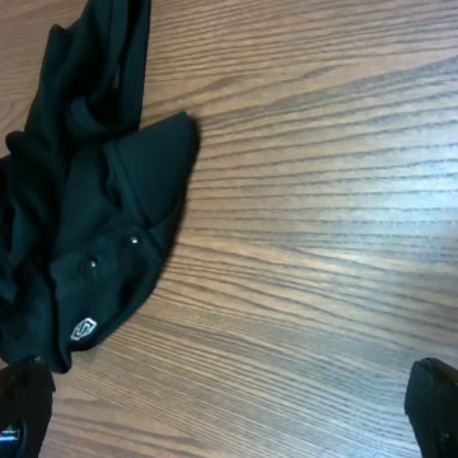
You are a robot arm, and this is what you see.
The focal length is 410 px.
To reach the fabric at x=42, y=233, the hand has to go left.
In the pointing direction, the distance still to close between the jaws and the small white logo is 21.4 centimeters.
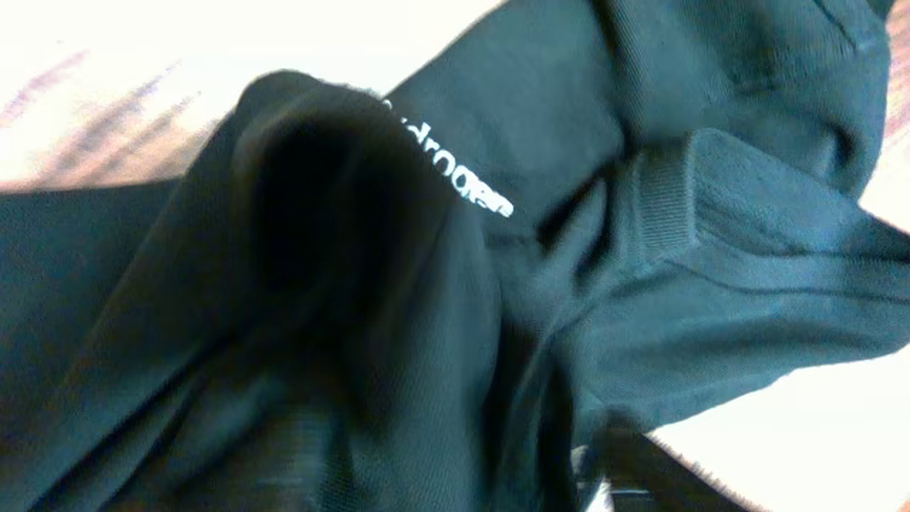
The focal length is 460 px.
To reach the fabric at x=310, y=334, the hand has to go left.
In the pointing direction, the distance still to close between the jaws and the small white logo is 7.6 centimeters.
